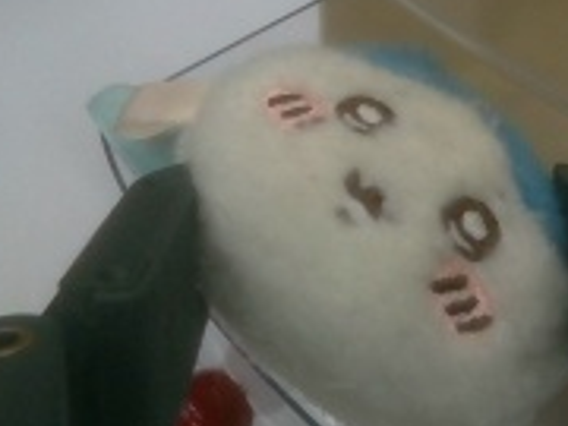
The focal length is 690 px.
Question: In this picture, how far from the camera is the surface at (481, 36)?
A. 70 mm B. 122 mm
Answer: B. 122 mm

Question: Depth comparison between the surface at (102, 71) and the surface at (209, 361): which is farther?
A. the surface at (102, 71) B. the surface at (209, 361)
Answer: A. the surface at (102, 71)

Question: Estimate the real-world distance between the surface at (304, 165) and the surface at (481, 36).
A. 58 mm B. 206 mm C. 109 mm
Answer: A. 58 mm

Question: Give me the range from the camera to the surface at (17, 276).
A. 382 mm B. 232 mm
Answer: B. 232 mm

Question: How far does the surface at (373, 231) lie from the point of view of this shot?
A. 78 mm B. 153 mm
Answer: A. 78 mm

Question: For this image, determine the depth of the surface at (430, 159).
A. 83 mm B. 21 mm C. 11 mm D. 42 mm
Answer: A. 83 mm

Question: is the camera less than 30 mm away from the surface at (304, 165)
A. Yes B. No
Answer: B. No

